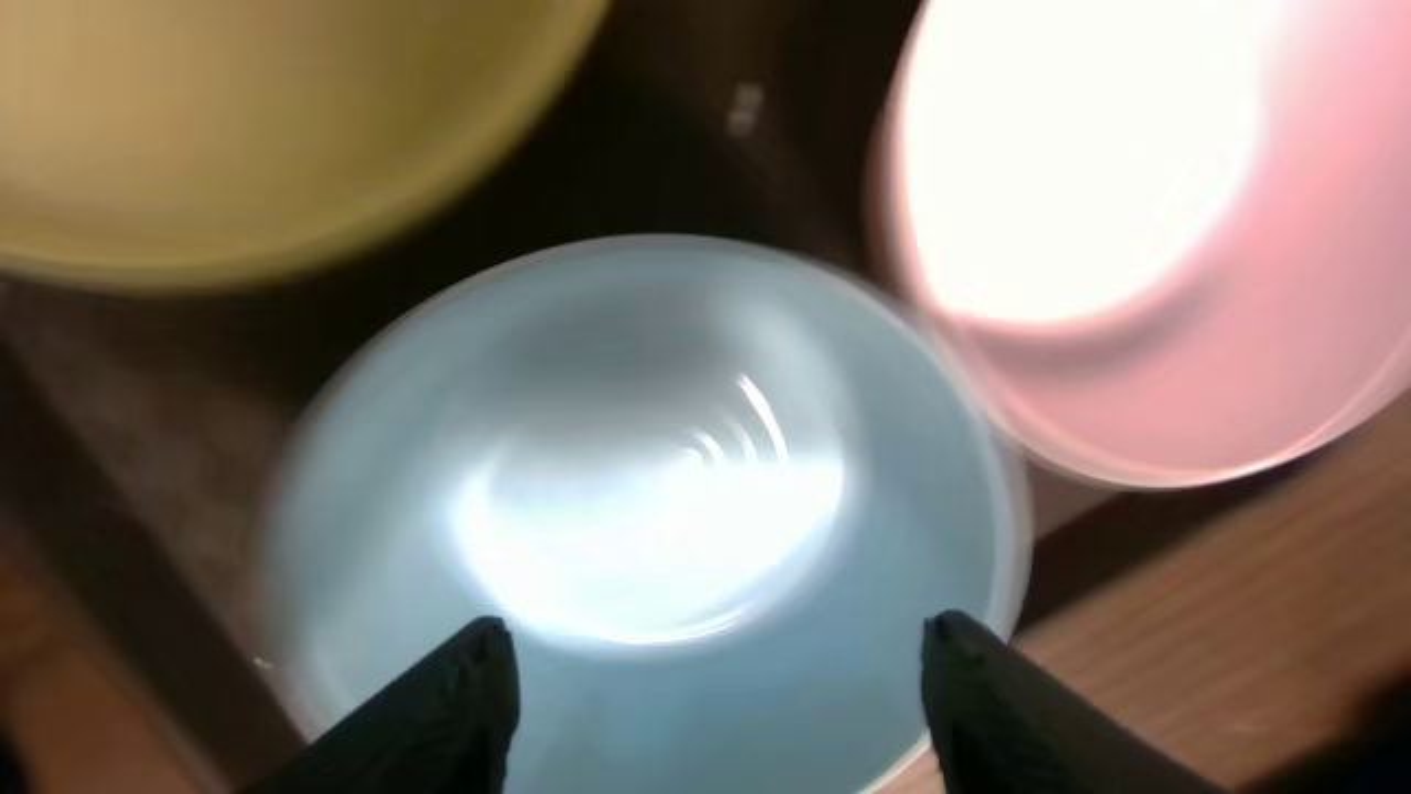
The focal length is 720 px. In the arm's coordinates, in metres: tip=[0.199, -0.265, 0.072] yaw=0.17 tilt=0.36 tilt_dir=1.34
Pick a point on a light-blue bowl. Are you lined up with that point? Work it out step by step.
Light-blue bowl: pixel (653, 455)
Going straight down, the gripper lands at: (663, 514)
Offset right in the image ≈ -0.002 m
Offset up in the image ≈ 0.013 m
Image right, in the arm's axes = (cos(yaw), sin(yaw)) = (cos(0.17), sin(0.17)) = (0.986, 0.169)
Image up, in the arm's axes = (-sin(yaw), cos(yaw)) = (-0.169, 0.986)
Move = offset right * image right + offset up * image up = -0.002 * (0.986, 0.169) + 0.013 * (-0.169, 0.986) = (-0.004, 0.012) m
Target = tip + move = (0.199, -0.265) + (-0.004, 0.012) = (0.195, -0.253) m
Length of the move = sqrt((-0.004)^2 + 0.012^2) = 0.013 m
Lined up (within 0.02 m)? 0.013 < 0.02, so yes
